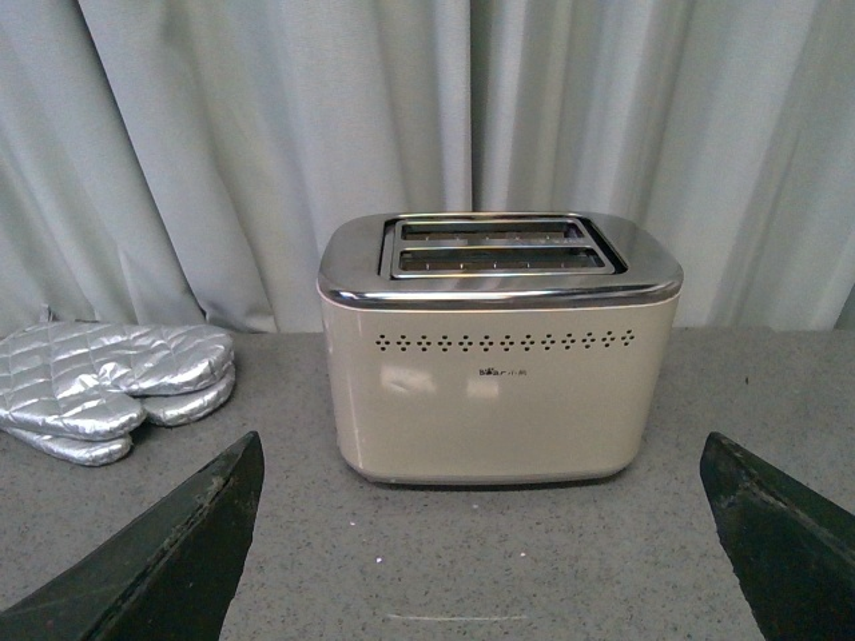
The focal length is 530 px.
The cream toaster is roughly 9.2 inches across.
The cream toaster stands 7.3 inches high.
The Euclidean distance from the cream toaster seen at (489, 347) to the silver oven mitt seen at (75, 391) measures 15.5 inches.
